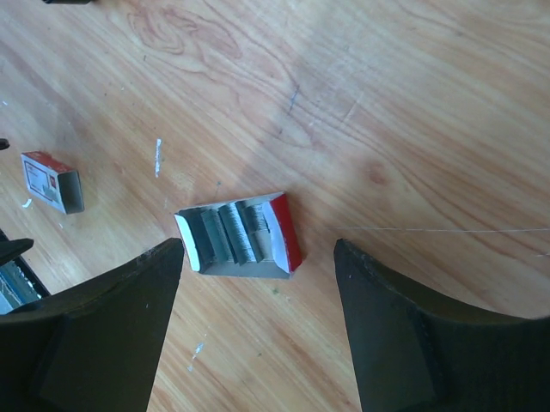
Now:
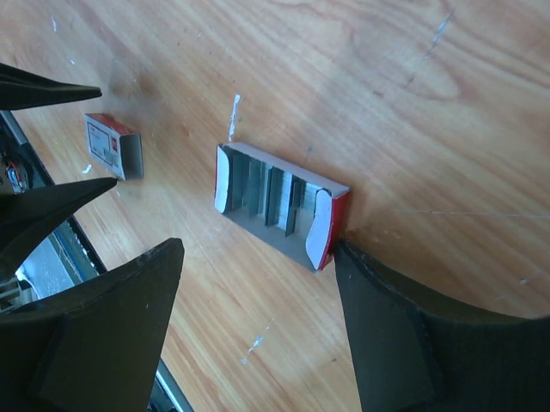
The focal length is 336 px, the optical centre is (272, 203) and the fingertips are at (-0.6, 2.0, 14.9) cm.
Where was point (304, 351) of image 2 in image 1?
[236, 351]
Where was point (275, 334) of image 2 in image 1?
[212, 339]
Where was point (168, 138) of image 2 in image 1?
[104, 174]
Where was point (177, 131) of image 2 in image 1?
[111, 168]
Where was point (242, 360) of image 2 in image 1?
[188, 367]
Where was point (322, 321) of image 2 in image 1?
[247, 323]
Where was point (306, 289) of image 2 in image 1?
[231, 297]
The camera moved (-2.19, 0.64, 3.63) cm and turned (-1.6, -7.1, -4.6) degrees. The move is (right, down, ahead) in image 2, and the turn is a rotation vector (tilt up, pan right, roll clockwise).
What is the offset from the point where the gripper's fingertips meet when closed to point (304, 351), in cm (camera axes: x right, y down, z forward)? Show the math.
In image 1: (236, 351)
Lens distortion: small
With the camera's turn undone = (236, 351) rotated by (1.6, 7.1, 4.6) degrees = (267, 337)
Disparity in x = 267 − 304 = -37 px
Pixels from centre = 267 − 272 = -5 px
Depth = (focal length × move right − pixels from centre × move ahead) ÷ disparity = (336 × (-2.19) − (-5) × 3.63) ÷ (-37) = (-735.84 − (-18.15)) ÷ (-37) = -717.69 ÷ (-37) = 19.4 cm
Right of the camera = (x − centre x) × depth ÷ focal length = (304 − 272) × 19.4 ÷ 336 = 1.8 cm
Down from the camera = (y − centre y) × depth ÷ focal length = (351 − 203) × 19.4 ÷ 336 = 8.5 cm
Offset = (right, down, depth) − fingertips = (1.8, 8.5, 19.4) − (-0.6, 2.0, 14.9) = (2.4, 6.5, 4.5) cm
Between the fingers? no
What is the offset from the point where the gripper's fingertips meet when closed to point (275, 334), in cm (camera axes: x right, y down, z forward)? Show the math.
In image 1: (212, 339)
Lens distortion: small
With the camera's turn undone = (212, 339) rotated by (1.6, 7.1, 4.6) degrees = (245, 323)
Disparity in x = 245 − 275 = -30 px
Pixels from centre = 245 − 272 = -27 px
Depth = (focal length × move right − pixels from centre × move ahead) ÷ disparity = (336 × (-2.19) − (-27) × 3.63) ÷ (-30) = (-735.84 − (-98.01)) ÷ (-30) = -637.83 ÷ (-30) = 21.3 cm
Right of the camera = (x − centre x) × depth ÷ focal length = (275 − 272) × 21.3 ÷ 336 = 0.2 cm
Down from the camera = (y − centre y) × depth ÷ focal length = (334 − 203) × 21.3 ÷ 336 = 8.3 cm
Offset = (right, down, depth) − fingertips = (0.2, 8.3, 21.3) − (-0.6, 2.0, 14.9) = (0.8, 6.3, 6.4) cm
Between the fingers? no
